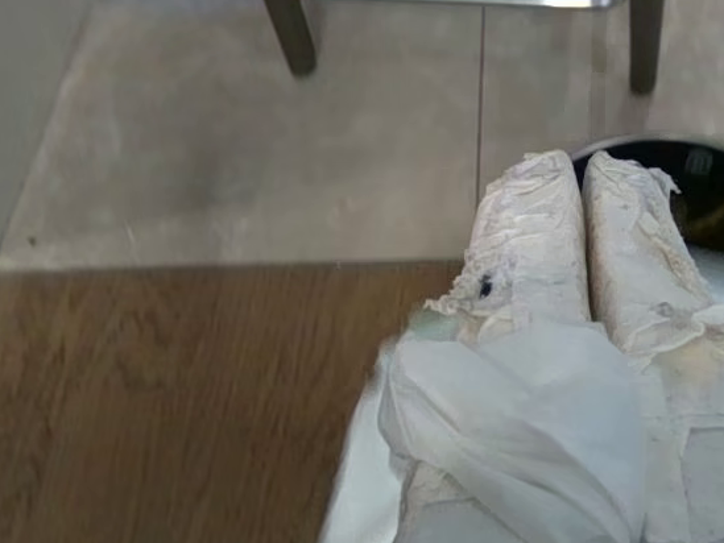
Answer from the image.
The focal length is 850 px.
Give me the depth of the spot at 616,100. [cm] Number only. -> 92.2
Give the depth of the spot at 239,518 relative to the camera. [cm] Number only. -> 78.4
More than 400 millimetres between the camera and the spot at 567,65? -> yes
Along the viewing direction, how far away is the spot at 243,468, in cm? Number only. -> 80.6
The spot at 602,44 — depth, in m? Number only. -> 0.967
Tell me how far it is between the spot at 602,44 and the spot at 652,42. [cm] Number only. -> 12.6
